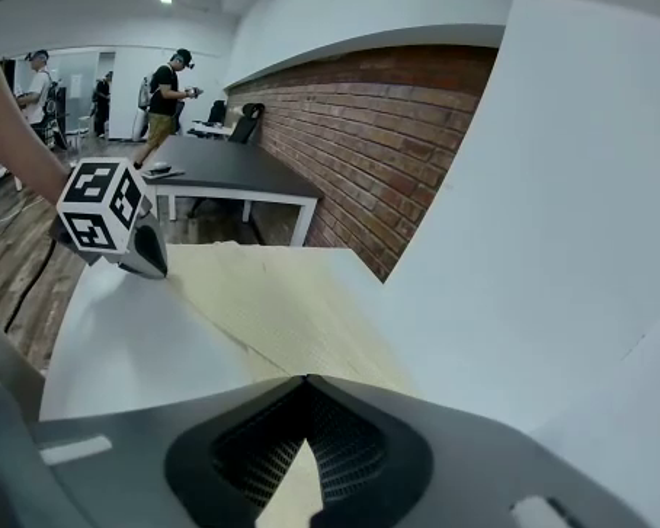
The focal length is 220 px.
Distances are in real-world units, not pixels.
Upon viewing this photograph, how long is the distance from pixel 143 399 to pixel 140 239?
0.214 metres

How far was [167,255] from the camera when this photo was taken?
0.339 m

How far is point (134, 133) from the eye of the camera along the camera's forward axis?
2954 millimetres

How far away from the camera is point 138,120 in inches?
112.47

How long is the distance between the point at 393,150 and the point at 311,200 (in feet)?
1.507

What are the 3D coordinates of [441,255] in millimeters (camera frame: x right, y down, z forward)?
(213, -17, 401)

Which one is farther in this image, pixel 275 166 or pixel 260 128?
pixel 260 128

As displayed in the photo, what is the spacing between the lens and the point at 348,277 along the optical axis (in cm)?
49.8

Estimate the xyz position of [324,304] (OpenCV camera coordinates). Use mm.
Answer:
(-9, 74, 394)

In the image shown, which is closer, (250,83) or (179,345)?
(179,345)

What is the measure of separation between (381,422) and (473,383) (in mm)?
397

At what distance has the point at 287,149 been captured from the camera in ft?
4.515

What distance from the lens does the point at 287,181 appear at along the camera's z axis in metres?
1.048

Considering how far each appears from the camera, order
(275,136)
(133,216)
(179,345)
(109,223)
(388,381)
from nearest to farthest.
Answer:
(109,223), (133,216), (179,345), (388,381), (275,136)

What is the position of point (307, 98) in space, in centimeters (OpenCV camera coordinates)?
(-11.8, -101.3, 115.5)

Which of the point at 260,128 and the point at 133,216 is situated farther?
the point at 260,128

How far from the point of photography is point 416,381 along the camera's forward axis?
1.056 feet

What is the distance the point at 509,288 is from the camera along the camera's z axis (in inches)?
11.75

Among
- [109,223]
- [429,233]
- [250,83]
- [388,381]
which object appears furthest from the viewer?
[250,83]

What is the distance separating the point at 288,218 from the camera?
1.380 m

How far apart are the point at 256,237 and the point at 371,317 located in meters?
1.720

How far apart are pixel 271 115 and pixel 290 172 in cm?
90.4

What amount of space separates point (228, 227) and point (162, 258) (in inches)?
72.07
